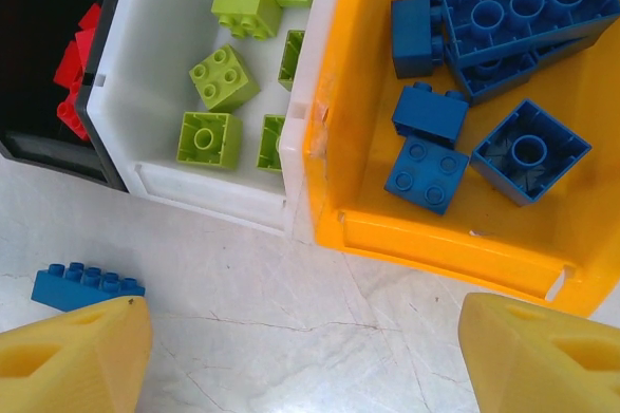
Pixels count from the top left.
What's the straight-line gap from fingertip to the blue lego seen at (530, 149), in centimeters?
~13.5 cm
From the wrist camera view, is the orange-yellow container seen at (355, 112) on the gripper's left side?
No
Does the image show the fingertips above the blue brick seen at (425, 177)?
No
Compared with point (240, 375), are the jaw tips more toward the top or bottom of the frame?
Top
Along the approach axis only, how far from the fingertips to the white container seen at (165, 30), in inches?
~7.1 in
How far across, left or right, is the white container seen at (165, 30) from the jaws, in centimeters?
7.9 cm to the left
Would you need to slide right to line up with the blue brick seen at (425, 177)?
Yes
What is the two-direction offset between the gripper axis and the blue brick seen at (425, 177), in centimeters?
6.0 cm to the right and 2.4 cm down
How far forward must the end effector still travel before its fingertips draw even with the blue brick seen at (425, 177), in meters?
~0.111 m
